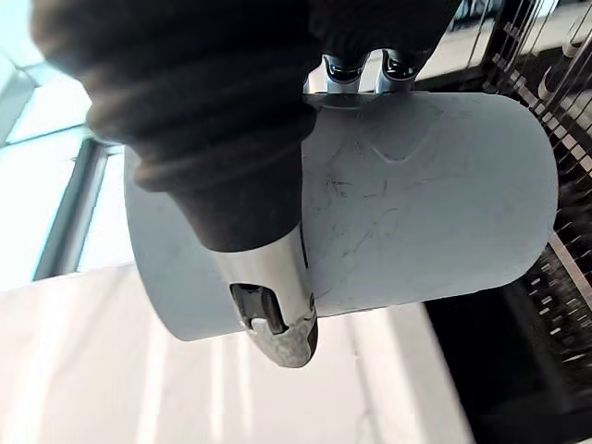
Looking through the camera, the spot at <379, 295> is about 3.5 inches away.
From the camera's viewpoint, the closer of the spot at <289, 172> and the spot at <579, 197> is the spot at <289, 172>.
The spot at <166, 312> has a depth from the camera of 3.3 inches.
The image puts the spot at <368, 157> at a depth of 3.1 inches.
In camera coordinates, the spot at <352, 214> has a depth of 3.2 inches.
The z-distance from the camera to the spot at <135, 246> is 3.1 inches.
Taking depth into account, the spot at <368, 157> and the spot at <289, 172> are 1.3 inches apart.
